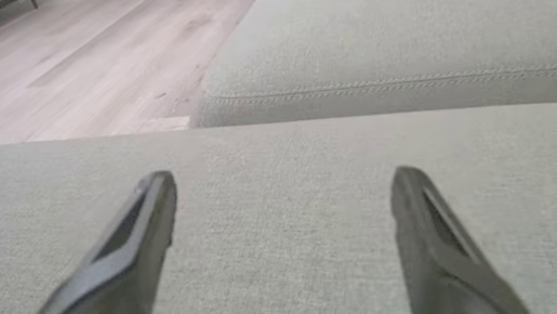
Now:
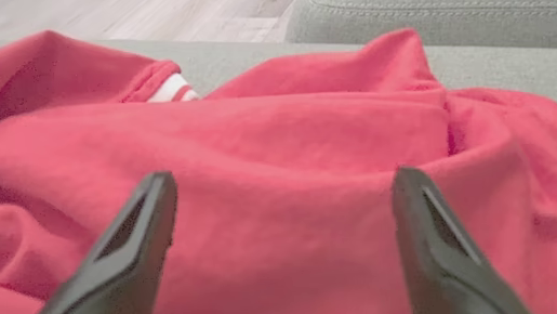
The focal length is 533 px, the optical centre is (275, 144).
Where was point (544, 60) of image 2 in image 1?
[377, 121]
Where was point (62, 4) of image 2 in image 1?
out of view
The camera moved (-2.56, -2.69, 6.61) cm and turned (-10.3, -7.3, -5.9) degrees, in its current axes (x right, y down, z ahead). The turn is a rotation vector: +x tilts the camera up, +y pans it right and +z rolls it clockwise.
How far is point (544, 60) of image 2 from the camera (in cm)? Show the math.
Match in image 1: (377, 121)
Lens distortion: small
With the camera's turn undone = (377, 121) rotated by (10.3, 7.3, 5.9) degrees = (460, 36)
Parallax in x = 460 - 544 = -84 px
Pixels from centre = 460 - 275 = 185 px
Depth = (focal length * move right - pixels from centre * move ahead) / parallax = (533 * (-2.56) - 185 * 6.61) / (-84) = (-1364.48 - 1222.85) / (-84) = -2587.33 / (-84) = 30.8 cm
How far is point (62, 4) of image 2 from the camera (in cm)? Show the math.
Match in image 1: out of view, so can't triangulate
Depth ~ 159.1 cm
